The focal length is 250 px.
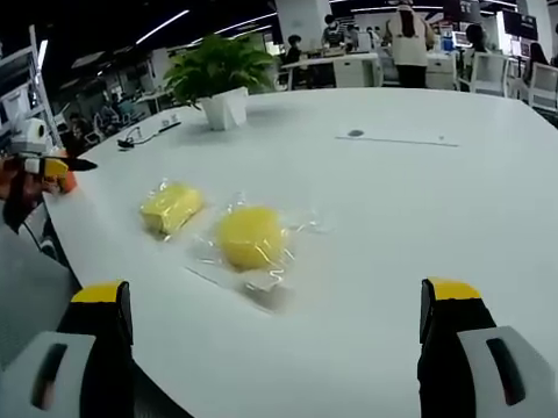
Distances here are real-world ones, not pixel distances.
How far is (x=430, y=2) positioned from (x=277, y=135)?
6.733 meters

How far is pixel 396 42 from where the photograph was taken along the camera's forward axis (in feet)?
6.155

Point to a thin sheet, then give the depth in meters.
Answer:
(399, 137), 0.502 meters

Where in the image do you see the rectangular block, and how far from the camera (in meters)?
(171, 208), 0.361 meters

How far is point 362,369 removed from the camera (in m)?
0.162

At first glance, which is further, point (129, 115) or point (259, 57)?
point (129, 115)

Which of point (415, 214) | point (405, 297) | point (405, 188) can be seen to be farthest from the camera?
point (405, 188)

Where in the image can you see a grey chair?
(7,297)

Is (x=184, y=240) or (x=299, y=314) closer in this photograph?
(x=299, y=314)

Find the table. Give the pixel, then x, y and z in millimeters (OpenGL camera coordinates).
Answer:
(460, 204), at (261, -3, -283)

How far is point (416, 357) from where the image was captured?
0.155 metres

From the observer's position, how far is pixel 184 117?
126.1 centimetres

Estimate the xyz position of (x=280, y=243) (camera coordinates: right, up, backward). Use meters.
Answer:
(0.002, -0.040, -0.282)

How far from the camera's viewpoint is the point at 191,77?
0.655m

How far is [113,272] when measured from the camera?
1.011 ft

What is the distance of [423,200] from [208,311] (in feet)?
1.041

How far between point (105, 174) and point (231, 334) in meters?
0.808

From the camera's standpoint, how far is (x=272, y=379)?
172 millimetres

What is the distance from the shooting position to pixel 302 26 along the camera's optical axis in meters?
4.322

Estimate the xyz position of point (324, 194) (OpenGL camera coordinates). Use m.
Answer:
(0.072, 0.022, -0.381)

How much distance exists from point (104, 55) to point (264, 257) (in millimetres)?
7157

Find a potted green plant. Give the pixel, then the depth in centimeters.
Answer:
(216,77), 66.2 centimeters

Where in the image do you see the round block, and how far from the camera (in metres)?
(250, 237), 0.270 metres
